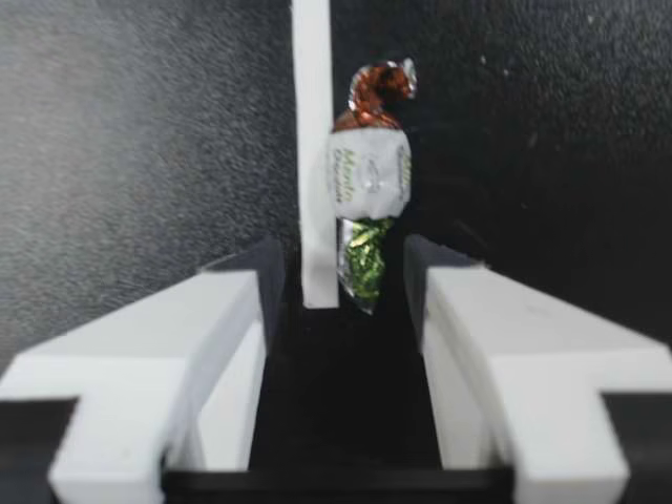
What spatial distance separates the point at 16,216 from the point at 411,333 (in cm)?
9.5

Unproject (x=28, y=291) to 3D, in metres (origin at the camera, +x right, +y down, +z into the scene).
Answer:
(-0.071, 0.007, 0.156)

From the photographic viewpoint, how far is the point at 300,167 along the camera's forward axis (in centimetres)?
15.2

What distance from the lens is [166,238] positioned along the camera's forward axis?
0.506ft

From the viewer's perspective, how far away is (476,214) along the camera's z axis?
0.15m

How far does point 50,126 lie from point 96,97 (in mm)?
12

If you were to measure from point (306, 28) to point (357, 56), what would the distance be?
13 mm

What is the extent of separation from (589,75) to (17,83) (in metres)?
0.13

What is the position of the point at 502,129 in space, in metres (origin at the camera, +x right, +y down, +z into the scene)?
(0.039, -0.030, 0.152)

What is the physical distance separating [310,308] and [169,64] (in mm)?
64

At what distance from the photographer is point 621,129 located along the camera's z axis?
15.2cm

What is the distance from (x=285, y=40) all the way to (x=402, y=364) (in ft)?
0.26

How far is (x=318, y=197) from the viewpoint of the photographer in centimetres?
15.3

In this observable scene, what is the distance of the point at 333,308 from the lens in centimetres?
15.6

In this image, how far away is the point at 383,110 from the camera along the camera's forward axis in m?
0.15

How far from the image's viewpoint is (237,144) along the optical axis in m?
0.15

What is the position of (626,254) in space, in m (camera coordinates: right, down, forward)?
(0.068, -0.002, 0.154)

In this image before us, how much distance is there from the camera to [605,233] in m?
0.15
